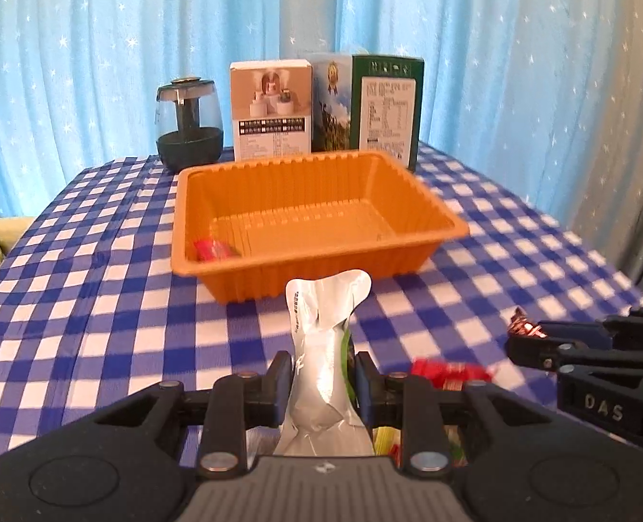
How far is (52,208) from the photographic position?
1.614 ft

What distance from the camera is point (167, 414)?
0.245 feet

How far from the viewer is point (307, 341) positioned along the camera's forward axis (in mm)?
152

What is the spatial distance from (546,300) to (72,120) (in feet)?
3.812

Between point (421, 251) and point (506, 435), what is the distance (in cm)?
29.2

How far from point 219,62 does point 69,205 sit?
0.509m

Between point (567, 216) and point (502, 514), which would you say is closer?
point (502, 514)

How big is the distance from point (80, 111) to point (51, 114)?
10.7 cm

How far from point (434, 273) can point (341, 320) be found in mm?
241

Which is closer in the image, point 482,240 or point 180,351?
point 180,351

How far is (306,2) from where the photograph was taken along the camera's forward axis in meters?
0.615

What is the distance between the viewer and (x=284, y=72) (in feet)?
1.706

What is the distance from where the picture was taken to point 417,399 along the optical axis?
0.275 ft

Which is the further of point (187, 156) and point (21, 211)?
point (21, 211)

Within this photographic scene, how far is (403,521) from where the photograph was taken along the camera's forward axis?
0.043 m

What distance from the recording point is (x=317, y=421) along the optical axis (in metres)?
0.125

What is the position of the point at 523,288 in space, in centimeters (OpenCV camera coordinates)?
(22.3, 2.9, 35.0)

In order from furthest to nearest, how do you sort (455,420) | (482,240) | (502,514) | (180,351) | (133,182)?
(133,182)
(482,240)
(180,351)
(455,420)
(502,514)

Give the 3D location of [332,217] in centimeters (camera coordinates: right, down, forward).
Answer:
(1.4, -5.6, 45.6)

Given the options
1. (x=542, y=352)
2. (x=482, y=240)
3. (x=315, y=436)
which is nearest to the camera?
(x=315, y=436)

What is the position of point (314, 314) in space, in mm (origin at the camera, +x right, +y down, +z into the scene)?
(-3, 24, 163)

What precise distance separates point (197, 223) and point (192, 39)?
2.044ft

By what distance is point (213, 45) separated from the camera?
0.731 meters
